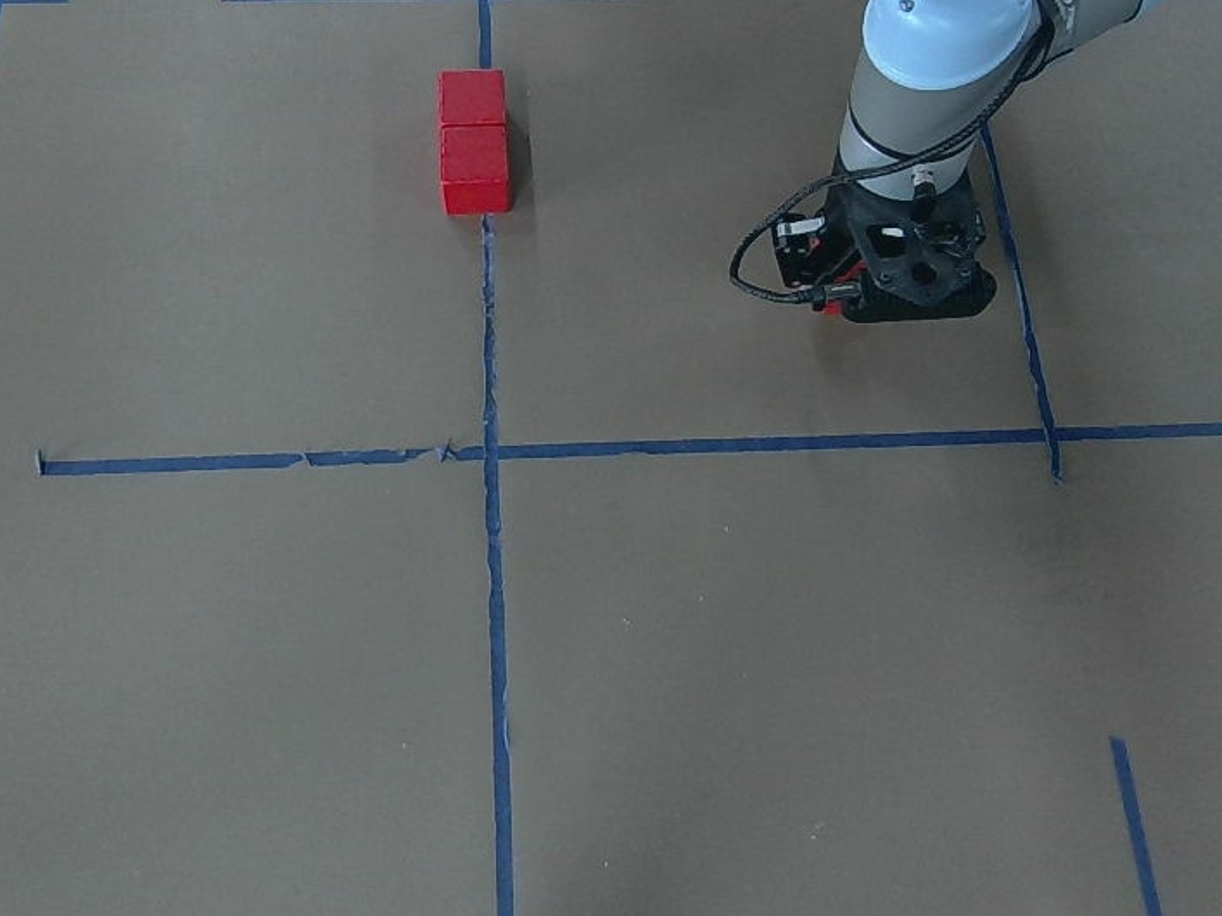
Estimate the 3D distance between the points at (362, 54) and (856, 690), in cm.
60.7
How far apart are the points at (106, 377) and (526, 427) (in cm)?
29.9
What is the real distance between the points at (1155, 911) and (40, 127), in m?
0.94
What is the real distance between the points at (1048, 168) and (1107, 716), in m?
0.42
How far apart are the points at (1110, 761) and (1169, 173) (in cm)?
46.2
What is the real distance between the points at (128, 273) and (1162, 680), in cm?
77.1
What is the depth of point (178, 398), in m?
0.84
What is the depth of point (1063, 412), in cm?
87.1
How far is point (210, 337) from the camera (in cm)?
86.1
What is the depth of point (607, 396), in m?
0.85
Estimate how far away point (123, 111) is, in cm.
93.2
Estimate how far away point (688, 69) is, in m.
0.98
